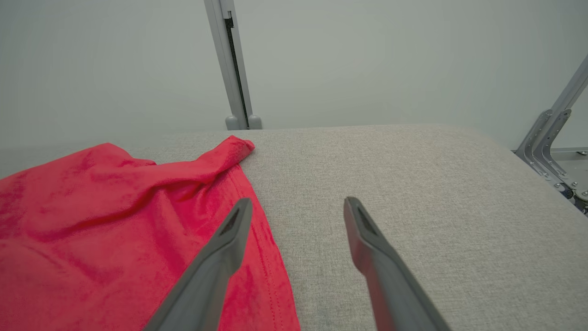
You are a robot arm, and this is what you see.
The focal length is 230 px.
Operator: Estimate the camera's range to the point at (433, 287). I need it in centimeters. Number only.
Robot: 17.2
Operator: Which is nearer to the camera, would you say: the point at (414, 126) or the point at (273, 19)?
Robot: point at (414, 126)
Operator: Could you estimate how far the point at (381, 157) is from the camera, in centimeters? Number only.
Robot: 31.4
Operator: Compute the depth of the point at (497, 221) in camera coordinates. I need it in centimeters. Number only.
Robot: 22.3
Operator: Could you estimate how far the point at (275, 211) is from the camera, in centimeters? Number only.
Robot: 23.4
